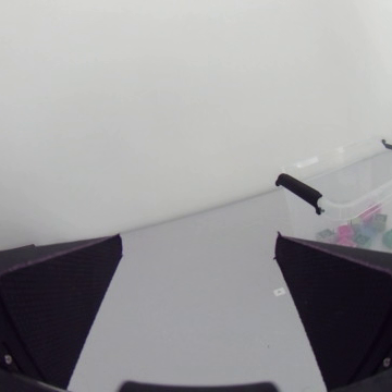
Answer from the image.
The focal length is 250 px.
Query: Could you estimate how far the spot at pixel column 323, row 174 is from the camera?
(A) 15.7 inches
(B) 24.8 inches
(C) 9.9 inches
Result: (A) 15.7 inches
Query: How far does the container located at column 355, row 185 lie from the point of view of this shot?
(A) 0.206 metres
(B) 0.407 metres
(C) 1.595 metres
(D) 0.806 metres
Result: (B) 0.407 metres
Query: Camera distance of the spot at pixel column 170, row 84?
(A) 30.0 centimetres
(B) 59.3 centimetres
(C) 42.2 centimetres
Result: (B) 59.3 centimetres
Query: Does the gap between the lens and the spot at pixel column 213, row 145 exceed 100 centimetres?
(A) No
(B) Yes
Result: (A) No
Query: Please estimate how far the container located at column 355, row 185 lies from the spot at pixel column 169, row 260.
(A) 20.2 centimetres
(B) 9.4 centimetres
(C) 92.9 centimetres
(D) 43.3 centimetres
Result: (D) 43.3 centimetres
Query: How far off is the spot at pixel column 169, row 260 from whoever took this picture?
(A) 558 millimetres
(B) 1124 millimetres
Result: (A) 558 millimetres
